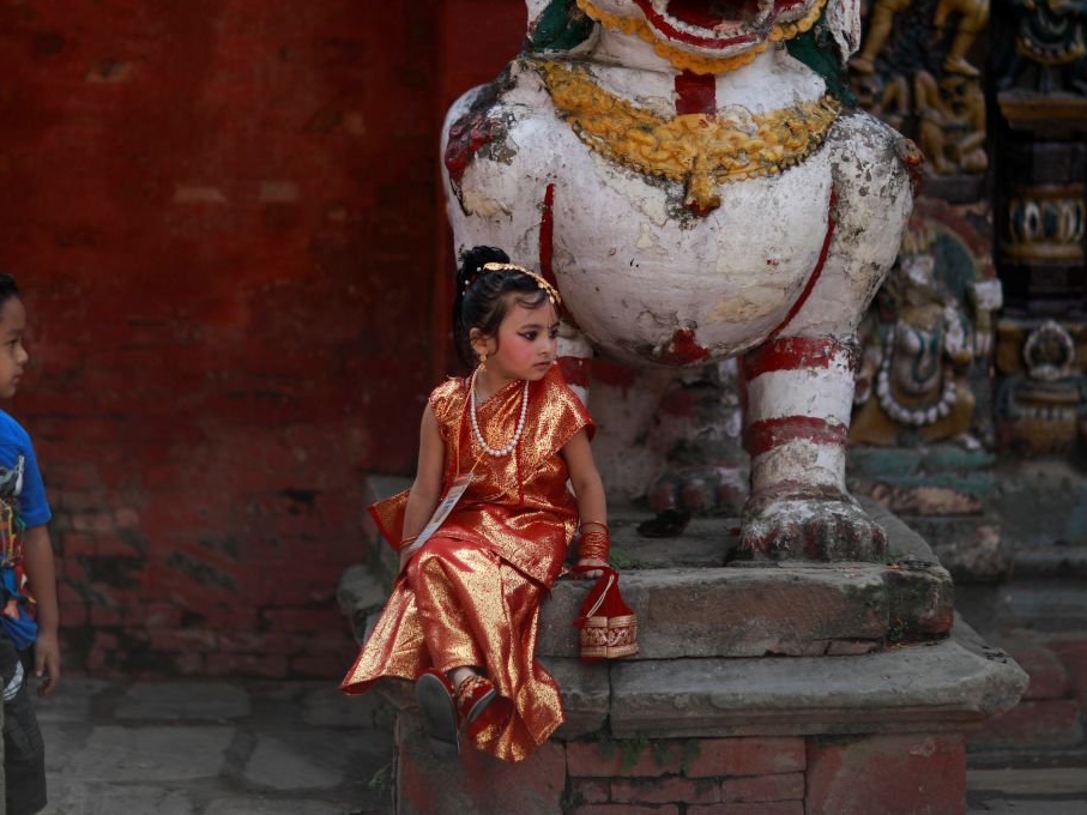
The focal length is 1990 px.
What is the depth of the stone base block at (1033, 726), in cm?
544.9
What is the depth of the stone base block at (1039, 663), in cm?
545.7
